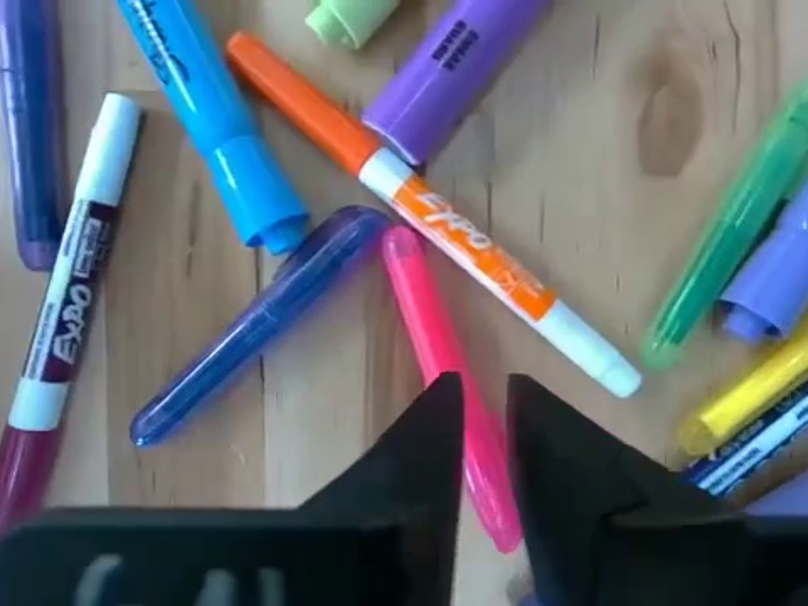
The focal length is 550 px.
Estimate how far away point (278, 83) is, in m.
0.14
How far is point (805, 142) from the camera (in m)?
0.14
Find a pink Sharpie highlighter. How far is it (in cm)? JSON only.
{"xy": [430, 327], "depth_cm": 13.8}
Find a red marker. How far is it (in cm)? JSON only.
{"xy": [26, 448], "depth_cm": 13.9}
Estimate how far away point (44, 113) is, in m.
0.14
